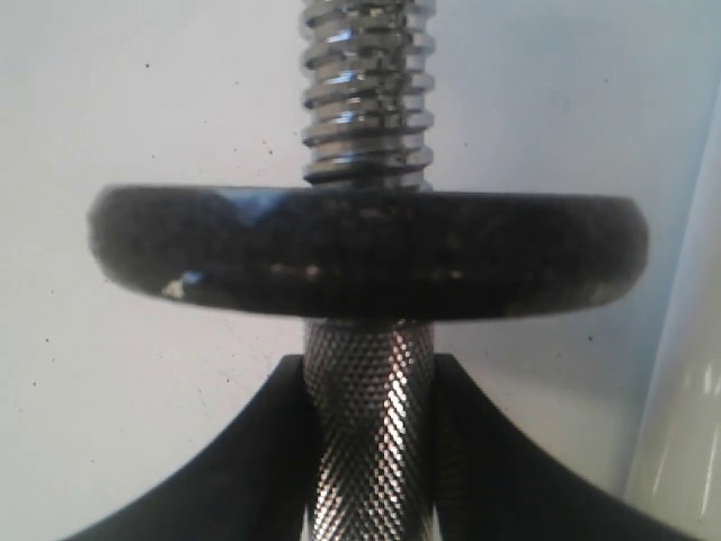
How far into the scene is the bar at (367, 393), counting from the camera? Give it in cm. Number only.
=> 9.2
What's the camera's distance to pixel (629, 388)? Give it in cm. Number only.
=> 14.8
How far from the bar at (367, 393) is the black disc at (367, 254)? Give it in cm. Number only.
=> 3.5
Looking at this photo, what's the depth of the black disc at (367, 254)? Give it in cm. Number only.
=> 6.6
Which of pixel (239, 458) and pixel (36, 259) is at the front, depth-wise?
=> pixel (239, 458)
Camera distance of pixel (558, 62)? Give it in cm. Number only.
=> 15.7
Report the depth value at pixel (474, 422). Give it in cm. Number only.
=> 8.6
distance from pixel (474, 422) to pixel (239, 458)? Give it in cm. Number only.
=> 3.6
